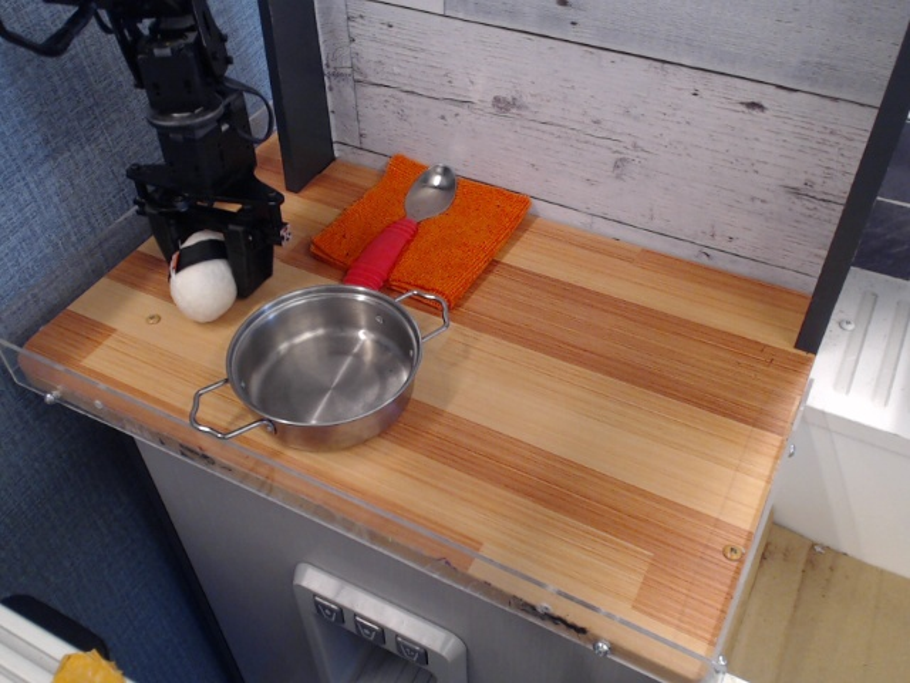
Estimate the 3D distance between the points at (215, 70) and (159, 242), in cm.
11.5
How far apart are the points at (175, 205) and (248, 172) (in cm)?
4.8
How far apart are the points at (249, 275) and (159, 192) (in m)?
0.071
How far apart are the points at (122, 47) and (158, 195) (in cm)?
9.2
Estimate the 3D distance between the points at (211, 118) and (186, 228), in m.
0.092
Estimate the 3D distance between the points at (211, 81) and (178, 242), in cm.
10.5
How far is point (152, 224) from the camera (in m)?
0.497
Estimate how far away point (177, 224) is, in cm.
50.3
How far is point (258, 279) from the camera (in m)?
0.510
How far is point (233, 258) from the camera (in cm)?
48.7
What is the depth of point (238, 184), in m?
0.479
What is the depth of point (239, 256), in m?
0.484
